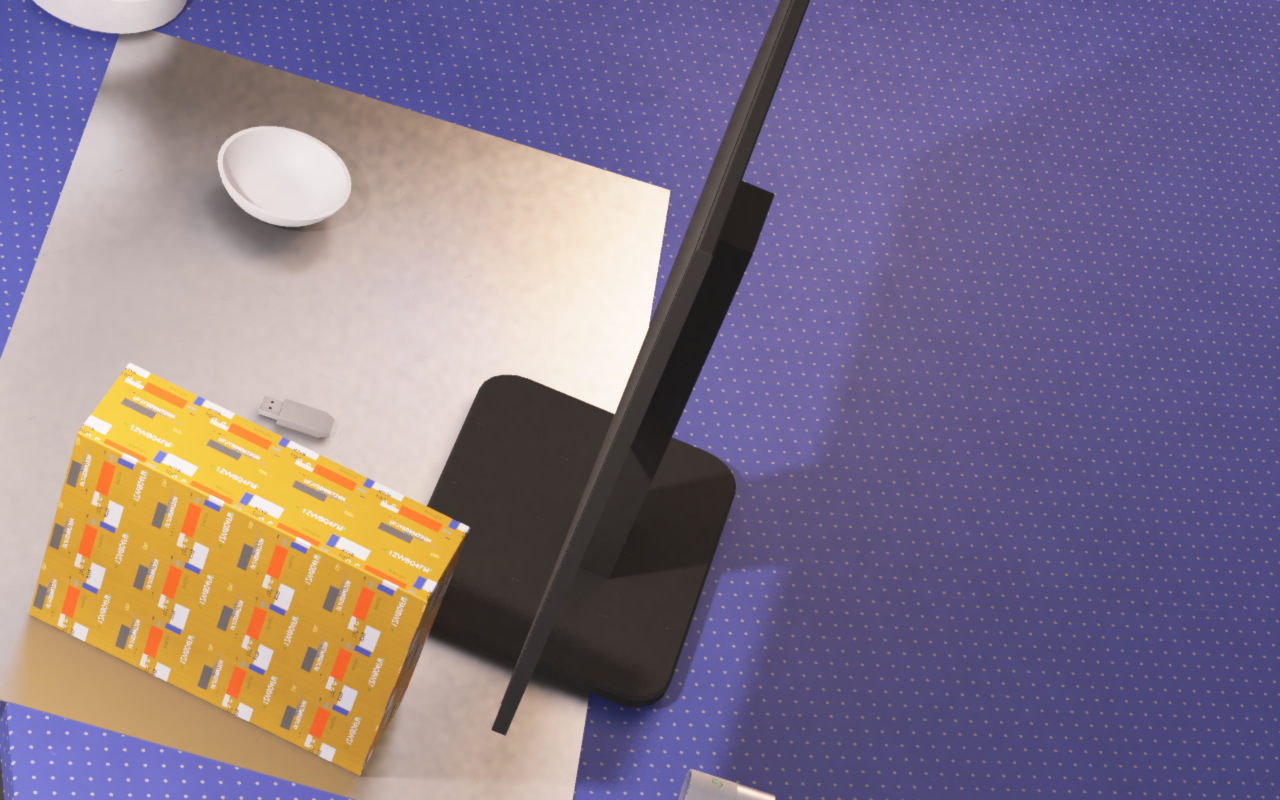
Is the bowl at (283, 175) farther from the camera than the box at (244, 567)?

Yes

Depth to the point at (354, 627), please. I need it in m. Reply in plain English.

1.80 m from the camera.

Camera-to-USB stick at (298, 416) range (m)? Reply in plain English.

About 2.03 m.

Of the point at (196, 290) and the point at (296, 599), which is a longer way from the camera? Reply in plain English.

The point at (196, 290) is further away.

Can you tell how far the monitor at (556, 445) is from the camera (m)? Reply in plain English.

Depth: 2.08 m.

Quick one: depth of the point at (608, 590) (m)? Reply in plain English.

It's roughly 2.01 m from the lens.

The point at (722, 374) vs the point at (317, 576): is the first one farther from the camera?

Yes

